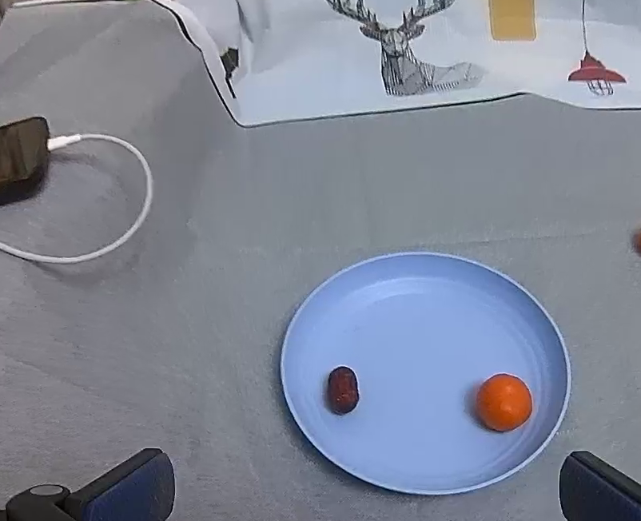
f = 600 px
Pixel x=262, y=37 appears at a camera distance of 0.667 m.
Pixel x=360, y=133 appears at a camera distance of 0.611 m.
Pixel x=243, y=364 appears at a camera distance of 0.401 m.
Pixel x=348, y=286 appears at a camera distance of 0.442 m.
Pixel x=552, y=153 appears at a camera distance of 0.568 m.
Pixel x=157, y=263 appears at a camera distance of 0.415 m.
